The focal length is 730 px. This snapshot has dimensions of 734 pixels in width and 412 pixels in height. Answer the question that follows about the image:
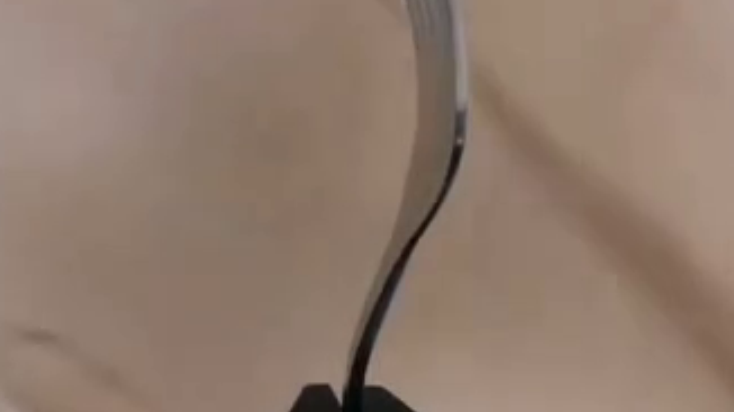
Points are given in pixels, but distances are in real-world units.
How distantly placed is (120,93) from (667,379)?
0.101m

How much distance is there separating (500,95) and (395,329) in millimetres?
40

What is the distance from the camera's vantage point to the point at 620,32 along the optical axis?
0.119 m

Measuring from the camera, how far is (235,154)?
0.370 ft

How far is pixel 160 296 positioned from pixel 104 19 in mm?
43

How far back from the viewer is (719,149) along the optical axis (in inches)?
4.86

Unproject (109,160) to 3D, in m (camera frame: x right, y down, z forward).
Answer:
(-0.040, -0.007, 0.110)

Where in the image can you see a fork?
(437, 86)

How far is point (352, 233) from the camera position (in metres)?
0.117

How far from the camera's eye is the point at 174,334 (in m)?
0.115

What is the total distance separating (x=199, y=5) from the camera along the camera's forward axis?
4.32 inches

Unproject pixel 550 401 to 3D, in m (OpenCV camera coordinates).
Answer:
(0.031, 0.033, 0.125)

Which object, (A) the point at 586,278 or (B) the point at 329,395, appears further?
(A) the point at 586,278

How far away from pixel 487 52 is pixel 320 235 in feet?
0.123

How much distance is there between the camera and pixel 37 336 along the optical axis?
112mm

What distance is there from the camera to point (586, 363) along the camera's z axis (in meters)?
0.125
